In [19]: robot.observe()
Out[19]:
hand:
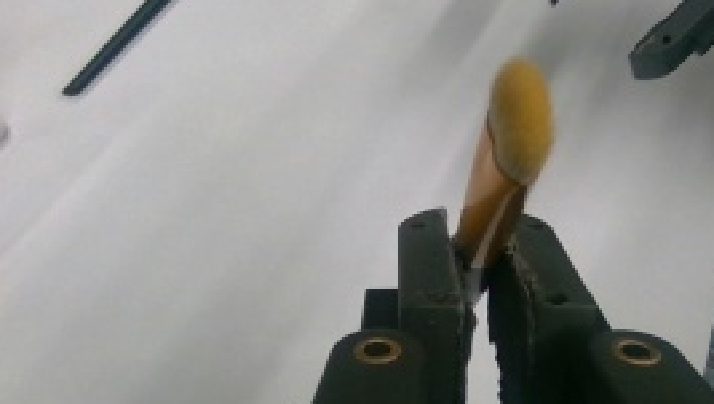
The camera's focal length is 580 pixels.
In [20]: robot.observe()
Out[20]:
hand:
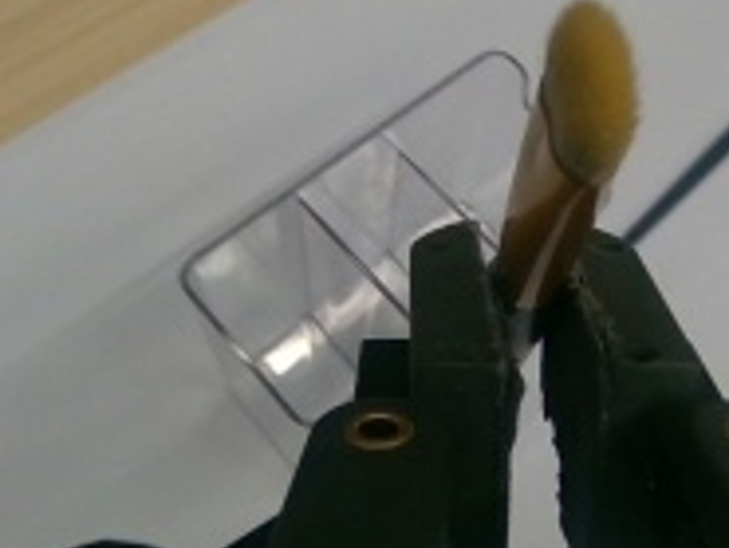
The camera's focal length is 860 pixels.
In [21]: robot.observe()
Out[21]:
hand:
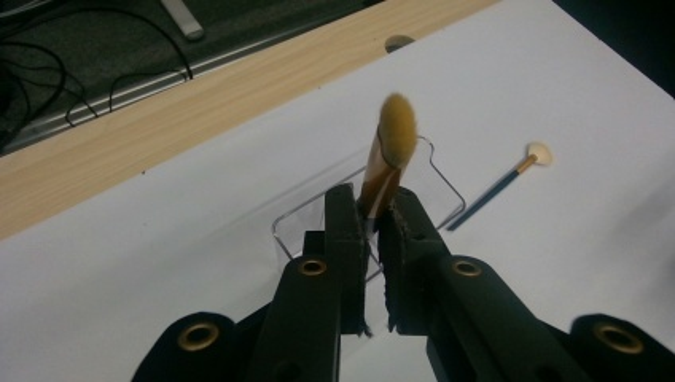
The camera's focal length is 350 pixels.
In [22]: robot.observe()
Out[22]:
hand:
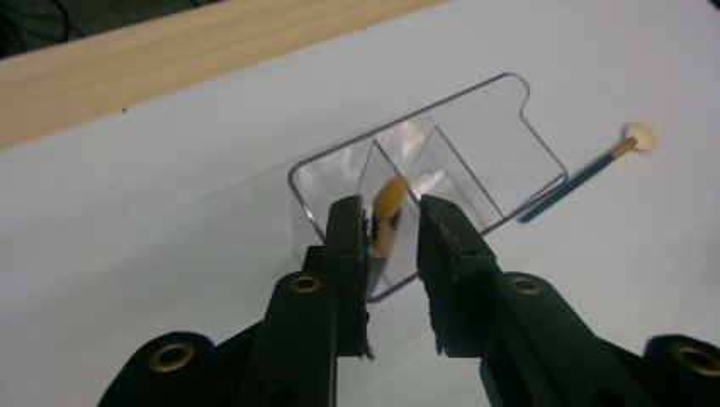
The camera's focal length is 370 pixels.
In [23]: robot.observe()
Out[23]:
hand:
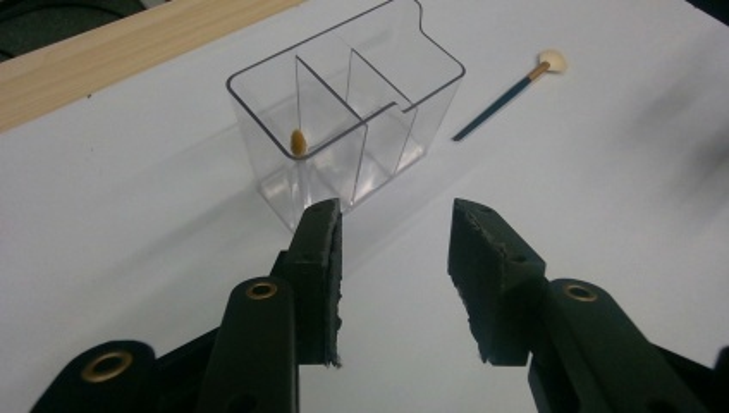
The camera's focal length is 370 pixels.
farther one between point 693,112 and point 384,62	point 693,112
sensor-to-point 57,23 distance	119 cm
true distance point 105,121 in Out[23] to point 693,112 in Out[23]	52 cm
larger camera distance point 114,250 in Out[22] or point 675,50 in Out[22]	point 675,50 in Out[22]
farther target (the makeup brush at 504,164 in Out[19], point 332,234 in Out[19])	point 332,234 in Out[19]
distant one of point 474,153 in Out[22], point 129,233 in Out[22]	point 474,153 in Out[22]
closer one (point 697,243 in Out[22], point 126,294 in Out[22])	point 126,294 in Out[22]
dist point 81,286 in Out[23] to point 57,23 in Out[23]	141 cm
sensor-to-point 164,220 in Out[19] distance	24 cm
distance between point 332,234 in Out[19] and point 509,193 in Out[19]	17 cm
